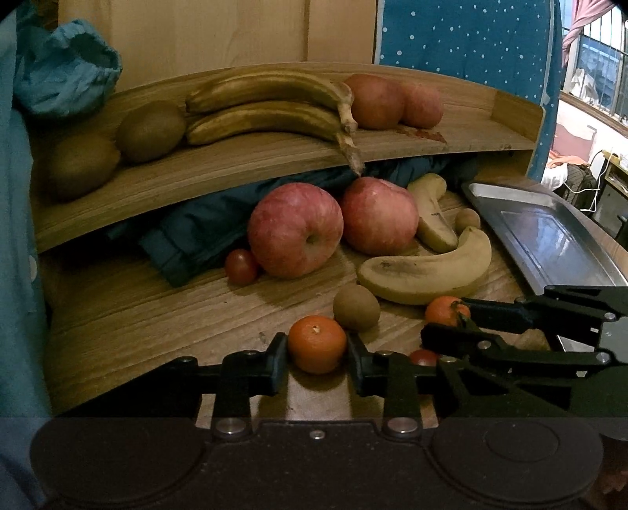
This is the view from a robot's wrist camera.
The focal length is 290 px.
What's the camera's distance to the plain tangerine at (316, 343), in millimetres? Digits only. 144
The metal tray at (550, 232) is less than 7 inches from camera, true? no
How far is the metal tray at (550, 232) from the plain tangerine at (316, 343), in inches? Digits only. 13.4
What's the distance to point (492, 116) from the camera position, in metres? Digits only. 0.426
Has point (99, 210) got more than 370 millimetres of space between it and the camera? no
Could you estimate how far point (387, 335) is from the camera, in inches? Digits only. 7.1
